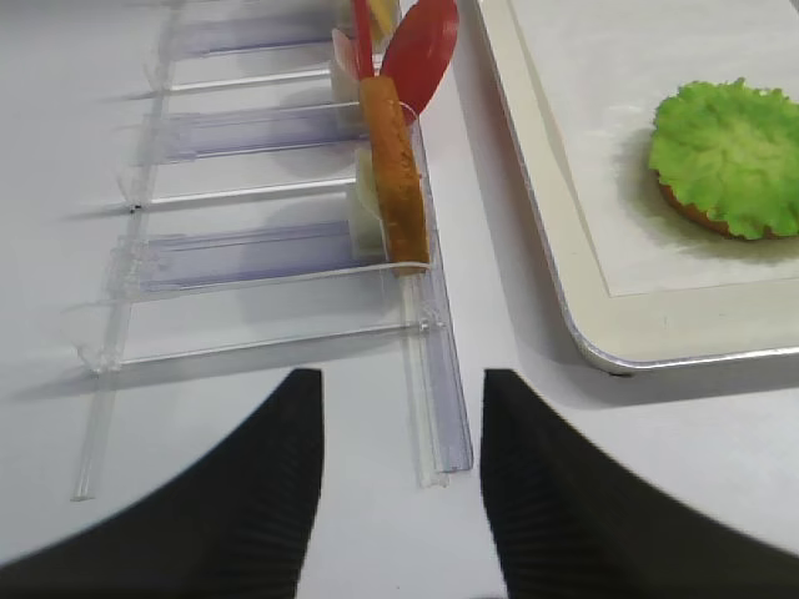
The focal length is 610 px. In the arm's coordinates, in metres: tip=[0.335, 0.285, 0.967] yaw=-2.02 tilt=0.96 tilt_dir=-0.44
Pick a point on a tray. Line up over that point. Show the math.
Tray: pixel (577, 271)
Going straight down, the gripper lands at: (410, 555)
Offset right in the picture ≈ 0.093 m
Offset up in the picture ≈ 0.138 m
Picture right, in the arm's axes = (cos(yaw), sin(yaw)) = (cos(-2.02), sin(-2.02)) = (-0.434, -0.901)
Picture up, in the arm's axes = (-sin(yaw), cos(yaw)) = (0.901, -0.434)
Move = offset right * picture right + offset up * picture up = 0.093 * (-0.434, -0.901) + 0.138 * (0.901, -0.434) = (0.084, -0.144) m
Goal = tip + move = (0.335, 0.285) + (0.084, -0.144) = (0.419, 0.141) m
Distance to move = sqrt(0.084^2 + (-0.144)^2) = 0.167 m
Lined up before moving (within 0.02 m)? 0.167 >= 0.02, so no
